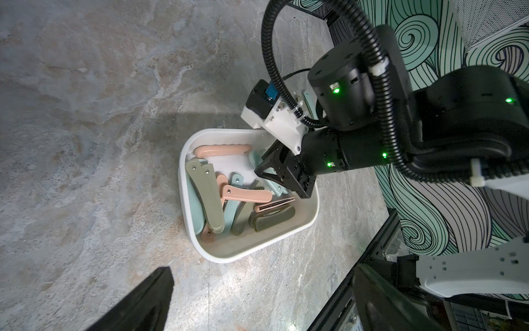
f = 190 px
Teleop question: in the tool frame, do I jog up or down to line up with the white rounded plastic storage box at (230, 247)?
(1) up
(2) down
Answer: (2)
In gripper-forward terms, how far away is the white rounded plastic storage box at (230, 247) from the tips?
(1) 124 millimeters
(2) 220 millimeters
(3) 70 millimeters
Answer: (1)
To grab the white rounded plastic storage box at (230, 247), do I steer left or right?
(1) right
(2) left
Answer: (2)
